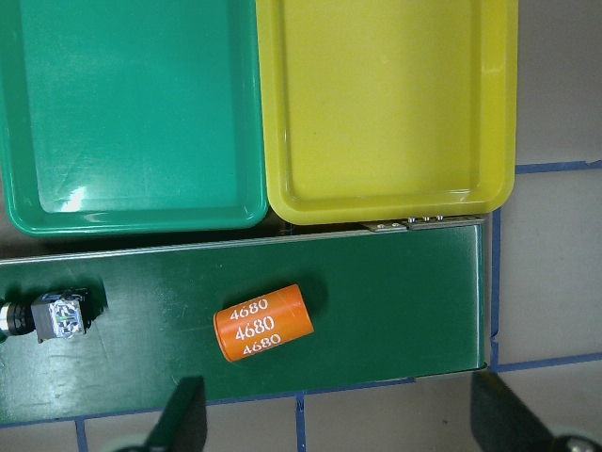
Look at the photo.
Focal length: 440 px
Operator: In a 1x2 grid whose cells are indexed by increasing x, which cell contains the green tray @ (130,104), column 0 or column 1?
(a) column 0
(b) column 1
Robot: (a) column 0
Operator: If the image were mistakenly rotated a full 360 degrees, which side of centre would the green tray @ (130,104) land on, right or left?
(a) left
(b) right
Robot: (a) left
